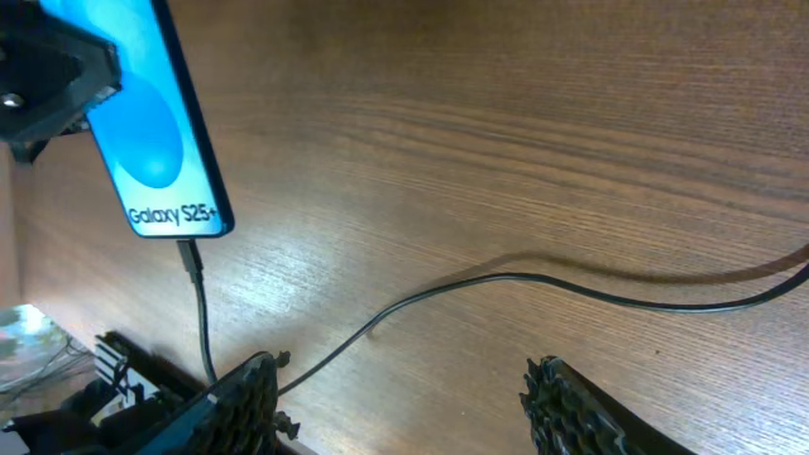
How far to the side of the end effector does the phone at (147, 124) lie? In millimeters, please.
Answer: left 122 mm
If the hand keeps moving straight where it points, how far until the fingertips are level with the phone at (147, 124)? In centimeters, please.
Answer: 12.4 cm
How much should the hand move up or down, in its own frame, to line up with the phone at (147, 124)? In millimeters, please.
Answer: up 35 mm
